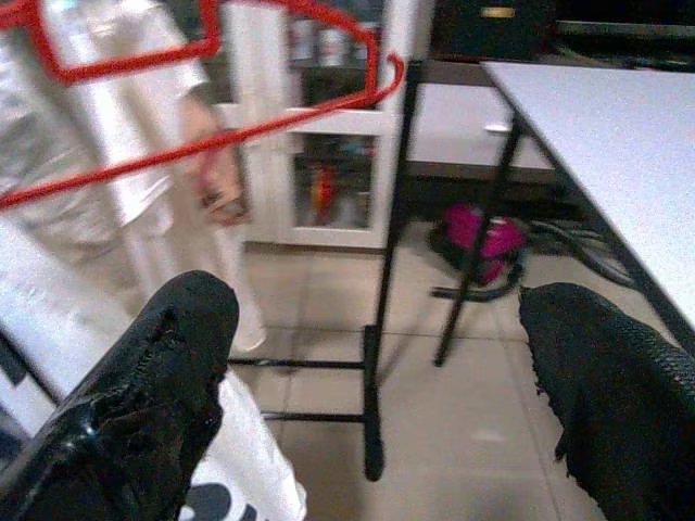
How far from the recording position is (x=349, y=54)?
105.3 centimetres

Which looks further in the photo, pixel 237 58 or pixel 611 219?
pixel 237 58

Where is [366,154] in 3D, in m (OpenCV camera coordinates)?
(0.061, -0.275, 1.183)

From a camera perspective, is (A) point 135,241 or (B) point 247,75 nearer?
(A) point 135,241

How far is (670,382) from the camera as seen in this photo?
0.063 m

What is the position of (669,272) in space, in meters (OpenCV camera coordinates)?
(0.222, 0.011, 0.295)

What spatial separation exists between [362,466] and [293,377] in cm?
25.9

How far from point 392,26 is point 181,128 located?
0.683 m

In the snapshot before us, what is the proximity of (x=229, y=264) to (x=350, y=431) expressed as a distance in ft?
1.626

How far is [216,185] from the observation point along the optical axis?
508 mm

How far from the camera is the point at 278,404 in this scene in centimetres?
97.6

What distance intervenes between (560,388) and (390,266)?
2.310 ft

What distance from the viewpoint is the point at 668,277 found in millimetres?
291

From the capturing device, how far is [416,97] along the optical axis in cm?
61.3

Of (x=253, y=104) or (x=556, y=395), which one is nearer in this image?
(x=556, y=395)

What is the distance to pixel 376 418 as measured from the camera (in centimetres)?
92.8

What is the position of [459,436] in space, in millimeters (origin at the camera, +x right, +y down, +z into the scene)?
(249, 387, 933)

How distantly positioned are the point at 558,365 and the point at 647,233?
0.314 meters

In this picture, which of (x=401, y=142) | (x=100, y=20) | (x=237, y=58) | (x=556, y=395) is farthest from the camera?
(x=237, y=58)

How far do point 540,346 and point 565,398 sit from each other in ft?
0.051

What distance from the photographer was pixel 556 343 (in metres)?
0.088

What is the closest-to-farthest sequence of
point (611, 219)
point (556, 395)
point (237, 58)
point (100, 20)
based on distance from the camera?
point (556, 395)
point (611, 219)
point (100, 20)
point (237, 58)

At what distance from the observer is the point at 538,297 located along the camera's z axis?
0.106 meters
